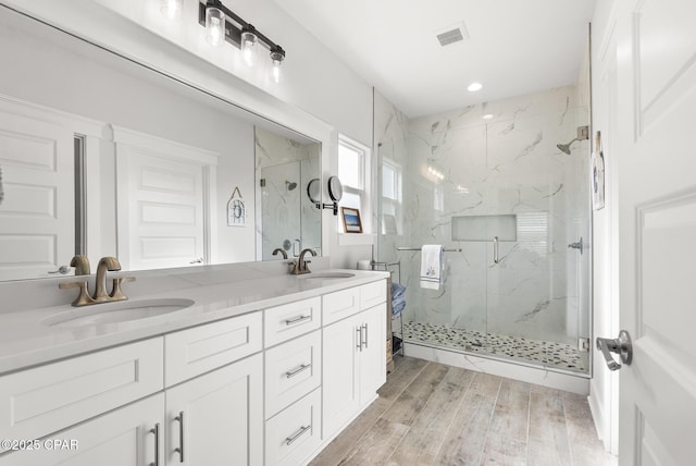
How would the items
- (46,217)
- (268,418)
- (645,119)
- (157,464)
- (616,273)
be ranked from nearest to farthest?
(645,119), (157,464), (46,217), (268,418), (616,273)

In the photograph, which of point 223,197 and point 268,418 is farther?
point 223,197

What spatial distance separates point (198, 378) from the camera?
104cm

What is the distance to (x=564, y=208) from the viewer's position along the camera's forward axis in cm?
273

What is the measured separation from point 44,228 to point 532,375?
122 inches

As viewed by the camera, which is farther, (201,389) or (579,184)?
(579,184)

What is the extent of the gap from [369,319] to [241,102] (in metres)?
1.54

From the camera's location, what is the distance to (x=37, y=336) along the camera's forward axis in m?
0.79

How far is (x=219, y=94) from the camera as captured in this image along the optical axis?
66.3 inches

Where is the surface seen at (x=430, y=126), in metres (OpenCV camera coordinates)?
(0.98, -1.26, 3.80)

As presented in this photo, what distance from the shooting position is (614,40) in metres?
1.54

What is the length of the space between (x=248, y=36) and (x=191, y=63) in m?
0.37

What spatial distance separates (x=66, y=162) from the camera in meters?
1.16

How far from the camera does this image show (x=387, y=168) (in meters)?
3.33

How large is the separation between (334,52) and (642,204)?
96.8 inches

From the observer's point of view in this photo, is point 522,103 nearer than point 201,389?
No

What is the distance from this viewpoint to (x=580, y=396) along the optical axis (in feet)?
7.57

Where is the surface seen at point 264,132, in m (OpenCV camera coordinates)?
(-0.52, -0.63, 2.01)

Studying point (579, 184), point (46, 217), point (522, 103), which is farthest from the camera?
point (522, 103)

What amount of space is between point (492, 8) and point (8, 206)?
2626 mm

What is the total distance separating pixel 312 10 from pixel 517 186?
7.92ft

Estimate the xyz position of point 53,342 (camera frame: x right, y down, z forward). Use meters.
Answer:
(-0.69, 0.26, 0.75)

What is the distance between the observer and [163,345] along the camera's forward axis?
945 millimetres
